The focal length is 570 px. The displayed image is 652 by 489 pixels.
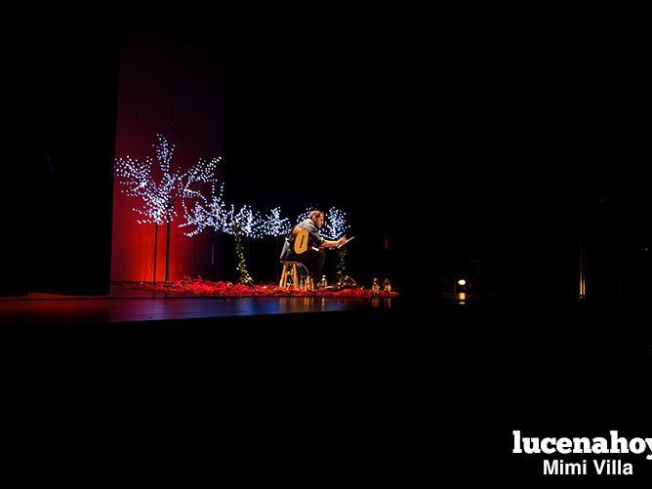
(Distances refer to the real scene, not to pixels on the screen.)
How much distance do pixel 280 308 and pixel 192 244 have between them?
269 inches

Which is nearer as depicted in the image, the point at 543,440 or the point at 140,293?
the point at 543,440

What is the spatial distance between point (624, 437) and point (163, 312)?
2.78 metres

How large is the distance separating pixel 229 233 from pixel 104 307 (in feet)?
21.7

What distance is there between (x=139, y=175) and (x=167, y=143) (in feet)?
2.65

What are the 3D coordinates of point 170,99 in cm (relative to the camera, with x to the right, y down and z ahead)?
(-273, -254, 993)

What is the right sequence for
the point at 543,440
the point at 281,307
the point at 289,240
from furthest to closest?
1. the point at 289,240
2. the point at 281,307
3. the point at 543,440

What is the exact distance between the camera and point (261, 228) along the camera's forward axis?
9.85 metres

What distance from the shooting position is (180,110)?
10.1 m

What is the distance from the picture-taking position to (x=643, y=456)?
122 inches

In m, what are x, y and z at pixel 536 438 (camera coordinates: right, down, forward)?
(1.18, 1.09, 3.24)

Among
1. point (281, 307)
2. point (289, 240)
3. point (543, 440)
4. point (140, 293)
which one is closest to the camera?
point (543, 440)

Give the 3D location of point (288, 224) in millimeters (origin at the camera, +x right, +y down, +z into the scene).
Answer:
(-660, -356, 9932)

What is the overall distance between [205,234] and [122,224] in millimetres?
1550

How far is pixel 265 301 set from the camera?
512 centimetres

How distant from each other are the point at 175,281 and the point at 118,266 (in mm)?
985

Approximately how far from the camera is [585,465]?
2.93m

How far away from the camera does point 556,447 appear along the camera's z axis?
3091mm

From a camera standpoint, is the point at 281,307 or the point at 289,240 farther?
the point at 289,240

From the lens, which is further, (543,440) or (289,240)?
(289,240)

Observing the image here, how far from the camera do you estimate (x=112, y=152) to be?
5403mm

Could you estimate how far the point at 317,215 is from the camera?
782cm

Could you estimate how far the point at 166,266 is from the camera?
368 inches
